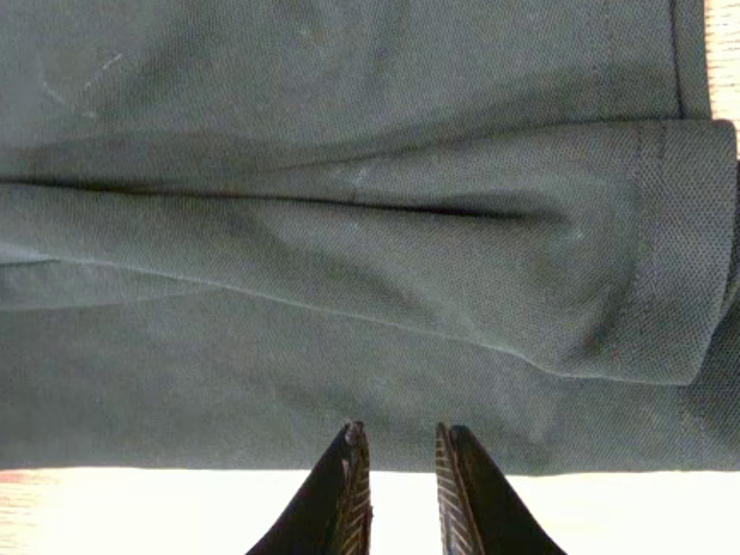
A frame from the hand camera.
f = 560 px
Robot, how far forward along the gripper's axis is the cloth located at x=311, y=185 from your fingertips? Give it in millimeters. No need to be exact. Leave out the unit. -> 95
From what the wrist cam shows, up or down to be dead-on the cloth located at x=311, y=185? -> up
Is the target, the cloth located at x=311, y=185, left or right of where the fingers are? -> left
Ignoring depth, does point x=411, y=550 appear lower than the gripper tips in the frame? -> yes
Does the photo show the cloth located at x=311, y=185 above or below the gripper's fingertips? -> above
